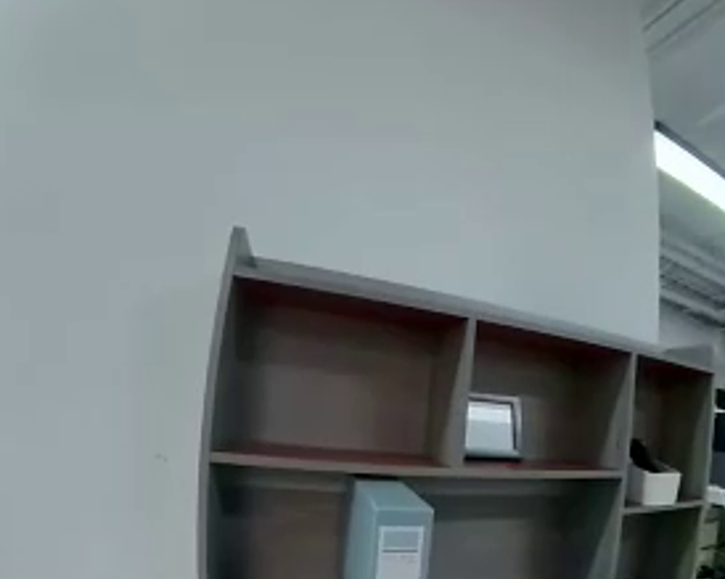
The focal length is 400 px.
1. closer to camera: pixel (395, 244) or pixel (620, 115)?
pixel (395, 244)
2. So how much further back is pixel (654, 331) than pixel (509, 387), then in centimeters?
11.3
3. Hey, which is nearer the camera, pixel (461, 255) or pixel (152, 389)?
pixel (152, 389)
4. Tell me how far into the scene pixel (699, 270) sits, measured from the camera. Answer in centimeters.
297.0
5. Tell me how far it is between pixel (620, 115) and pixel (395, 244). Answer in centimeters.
72.2
